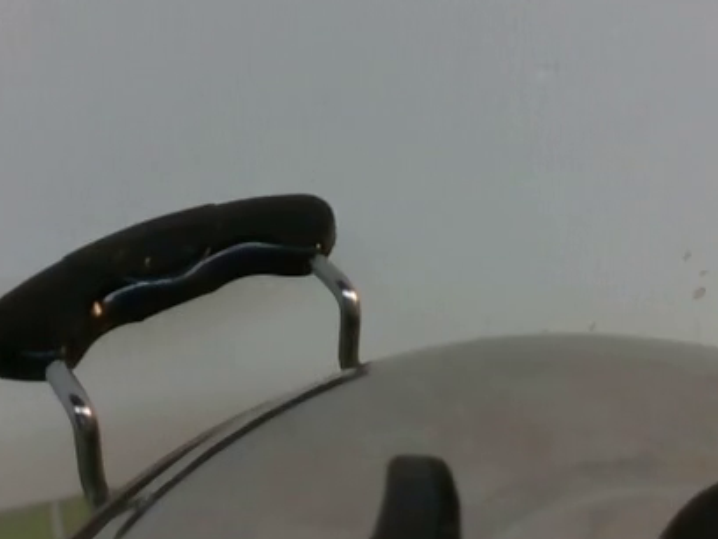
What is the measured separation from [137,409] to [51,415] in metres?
0.031

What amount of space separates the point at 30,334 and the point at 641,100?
23.9cm

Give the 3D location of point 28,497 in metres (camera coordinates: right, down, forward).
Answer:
(-0.127, 0.088, 0.408)

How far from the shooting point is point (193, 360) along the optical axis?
0.386 m

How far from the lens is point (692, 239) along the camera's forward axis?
16.93 inches

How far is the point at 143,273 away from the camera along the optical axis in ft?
0.830

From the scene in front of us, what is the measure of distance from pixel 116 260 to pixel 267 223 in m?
0.042

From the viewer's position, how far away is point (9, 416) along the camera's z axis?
381mm

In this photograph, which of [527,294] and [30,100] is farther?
[527,294]

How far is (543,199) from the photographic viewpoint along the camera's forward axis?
1.295 feet

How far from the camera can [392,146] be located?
36.1 centimetres

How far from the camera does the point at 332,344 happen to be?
404mm

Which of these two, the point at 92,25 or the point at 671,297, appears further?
the point at 671,297

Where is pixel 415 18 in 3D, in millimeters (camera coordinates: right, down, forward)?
(18, -79, 335)

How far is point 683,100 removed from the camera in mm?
387

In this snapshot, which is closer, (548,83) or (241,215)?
(241,215)
